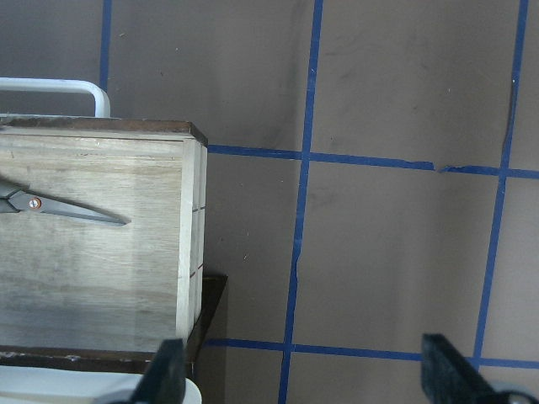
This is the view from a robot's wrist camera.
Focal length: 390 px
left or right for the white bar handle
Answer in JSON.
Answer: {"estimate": "left"}
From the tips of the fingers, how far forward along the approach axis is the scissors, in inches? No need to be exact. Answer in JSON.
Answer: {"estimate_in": 7}
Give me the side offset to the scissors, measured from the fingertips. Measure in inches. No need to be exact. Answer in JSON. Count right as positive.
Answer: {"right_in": -9}
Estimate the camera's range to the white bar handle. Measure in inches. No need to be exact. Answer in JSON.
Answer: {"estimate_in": 12}
